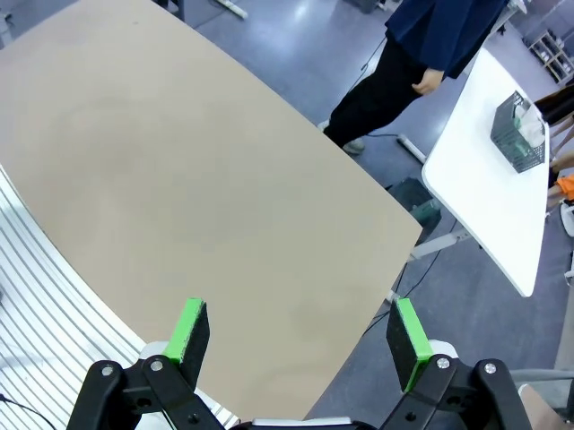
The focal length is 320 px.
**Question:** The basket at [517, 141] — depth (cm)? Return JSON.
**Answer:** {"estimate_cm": 95.7}

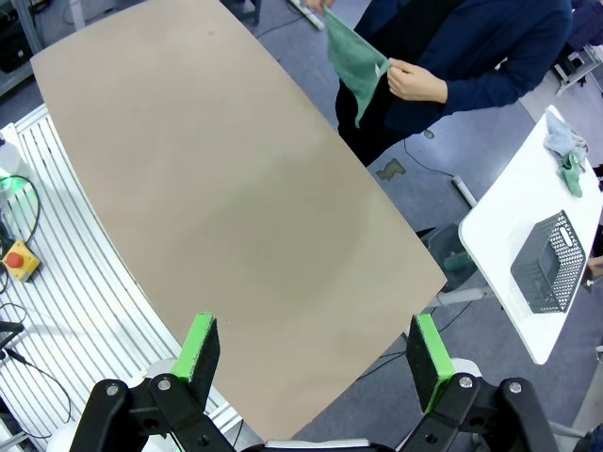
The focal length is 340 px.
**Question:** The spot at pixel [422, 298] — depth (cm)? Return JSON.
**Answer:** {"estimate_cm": 80.5}

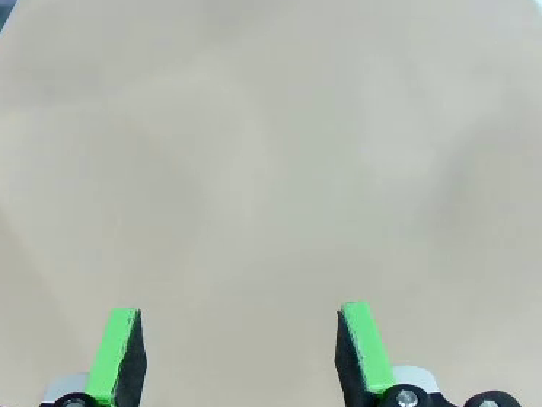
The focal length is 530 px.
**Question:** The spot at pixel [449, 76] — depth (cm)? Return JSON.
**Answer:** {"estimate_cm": 46.2}

